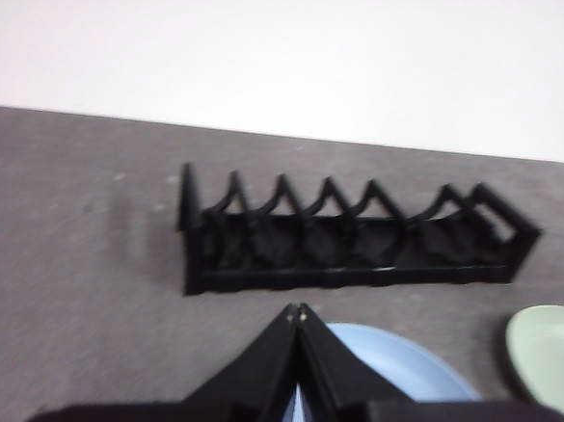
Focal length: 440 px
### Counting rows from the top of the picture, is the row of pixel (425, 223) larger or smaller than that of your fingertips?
smaller

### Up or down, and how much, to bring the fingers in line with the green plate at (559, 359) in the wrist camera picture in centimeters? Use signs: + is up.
-20.4

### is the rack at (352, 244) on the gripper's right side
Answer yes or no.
yes

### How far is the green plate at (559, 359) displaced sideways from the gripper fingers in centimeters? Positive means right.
26.3

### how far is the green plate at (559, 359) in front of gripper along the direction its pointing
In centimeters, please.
25.1

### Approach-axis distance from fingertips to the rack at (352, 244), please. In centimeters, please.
29.7

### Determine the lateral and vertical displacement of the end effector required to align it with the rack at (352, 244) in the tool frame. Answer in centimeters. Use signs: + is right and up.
5.7, -9.8

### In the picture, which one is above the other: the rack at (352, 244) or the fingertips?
the rack at (352, 244)

